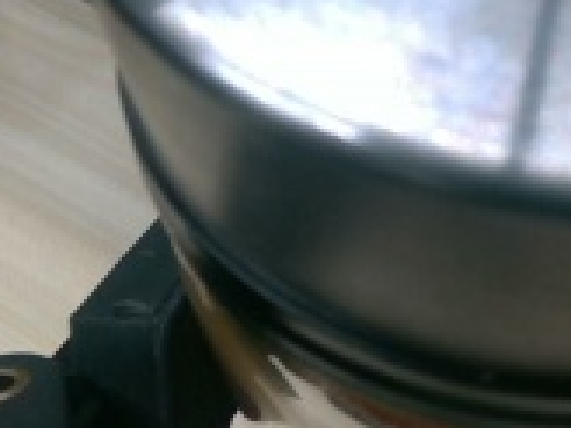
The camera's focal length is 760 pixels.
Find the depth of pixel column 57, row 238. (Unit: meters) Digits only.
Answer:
0.311
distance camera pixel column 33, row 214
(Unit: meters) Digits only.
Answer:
0.318
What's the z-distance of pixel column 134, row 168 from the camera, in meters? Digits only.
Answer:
0.328
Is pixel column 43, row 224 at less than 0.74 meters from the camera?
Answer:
yes
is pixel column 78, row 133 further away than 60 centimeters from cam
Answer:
no
